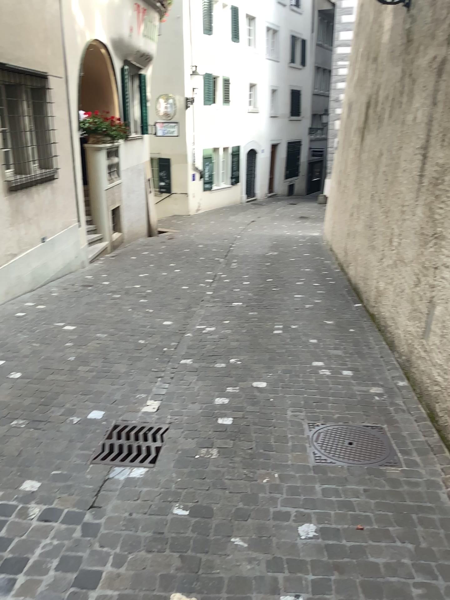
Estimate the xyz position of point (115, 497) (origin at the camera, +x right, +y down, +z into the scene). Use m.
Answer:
(-0.55, 1.02, 2.49)

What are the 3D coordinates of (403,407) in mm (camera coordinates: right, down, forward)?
(1243, 794, 3459)

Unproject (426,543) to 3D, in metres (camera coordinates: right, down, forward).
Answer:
(0.88, 1.09, 2.16)

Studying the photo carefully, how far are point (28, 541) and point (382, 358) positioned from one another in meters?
3.16

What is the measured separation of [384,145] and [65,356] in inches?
142

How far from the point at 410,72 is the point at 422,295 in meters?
2.04

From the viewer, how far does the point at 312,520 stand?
7.60 ft

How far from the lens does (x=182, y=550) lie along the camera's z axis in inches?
83.7

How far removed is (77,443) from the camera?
2988mm

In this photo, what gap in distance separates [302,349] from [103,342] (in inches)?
74.4

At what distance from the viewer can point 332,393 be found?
12.2 feet

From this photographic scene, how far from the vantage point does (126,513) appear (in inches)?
93.0

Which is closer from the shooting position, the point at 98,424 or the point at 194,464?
the point at 194,464

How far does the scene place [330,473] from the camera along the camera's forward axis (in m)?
2.71

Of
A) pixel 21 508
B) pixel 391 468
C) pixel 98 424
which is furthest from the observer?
pixel 98 424

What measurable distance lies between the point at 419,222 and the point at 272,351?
172cm

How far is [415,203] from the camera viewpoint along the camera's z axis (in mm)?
3814

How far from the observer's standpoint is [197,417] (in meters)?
3.36

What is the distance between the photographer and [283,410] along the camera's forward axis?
3459 millimetres

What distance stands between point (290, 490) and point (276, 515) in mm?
229

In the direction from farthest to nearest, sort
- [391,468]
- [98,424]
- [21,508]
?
[98,424], [391,468], [21,508]

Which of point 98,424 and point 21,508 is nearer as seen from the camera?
point 21,508
